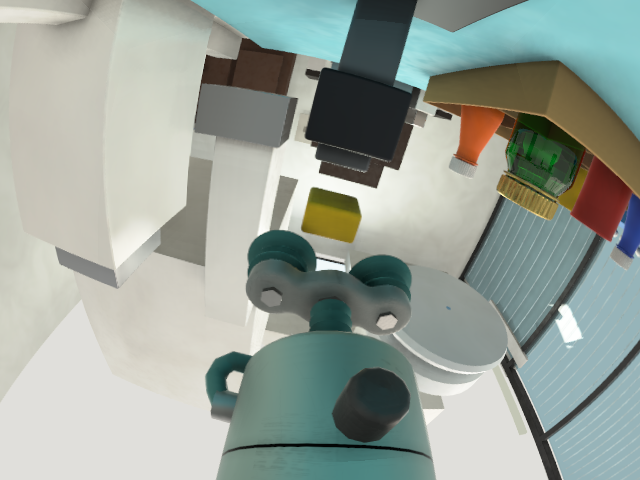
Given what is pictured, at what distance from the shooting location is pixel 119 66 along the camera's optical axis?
0.515 feet

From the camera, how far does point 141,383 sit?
3.463 feet

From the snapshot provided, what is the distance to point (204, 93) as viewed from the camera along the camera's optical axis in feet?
1.356

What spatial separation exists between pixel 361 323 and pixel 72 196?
281mm

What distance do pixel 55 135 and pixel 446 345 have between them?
0.955m

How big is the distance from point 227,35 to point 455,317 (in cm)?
103.3

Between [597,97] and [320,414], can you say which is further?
[597,97]

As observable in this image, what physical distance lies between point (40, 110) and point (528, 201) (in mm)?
435

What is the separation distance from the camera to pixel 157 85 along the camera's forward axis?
0.222 meters

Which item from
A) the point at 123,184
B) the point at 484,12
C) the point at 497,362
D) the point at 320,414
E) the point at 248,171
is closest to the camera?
the point at 320,414

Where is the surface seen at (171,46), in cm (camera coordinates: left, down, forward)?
(15.2, -19.8, 21.4)

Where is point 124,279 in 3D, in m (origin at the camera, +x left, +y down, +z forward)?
(0.250, 0.051, 0.300)

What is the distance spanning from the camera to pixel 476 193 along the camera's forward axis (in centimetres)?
345.8

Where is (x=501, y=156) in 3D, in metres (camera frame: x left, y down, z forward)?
(-2.467, -1.135, 3.183)

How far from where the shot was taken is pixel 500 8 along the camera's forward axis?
78mm

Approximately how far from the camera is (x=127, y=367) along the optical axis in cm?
100.0

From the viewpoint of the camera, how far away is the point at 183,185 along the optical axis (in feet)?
1.198

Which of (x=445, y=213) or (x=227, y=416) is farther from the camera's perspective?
(x=445, y=213)

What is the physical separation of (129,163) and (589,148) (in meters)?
0.371

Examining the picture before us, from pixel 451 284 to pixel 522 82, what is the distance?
108.5 cm

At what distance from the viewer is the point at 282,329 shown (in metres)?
1.793

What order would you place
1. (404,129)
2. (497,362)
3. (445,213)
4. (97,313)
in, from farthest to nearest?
(445,213) → (404,129) → (97,313) → (497,362)

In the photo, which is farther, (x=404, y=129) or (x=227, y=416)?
(x=404, y=129)
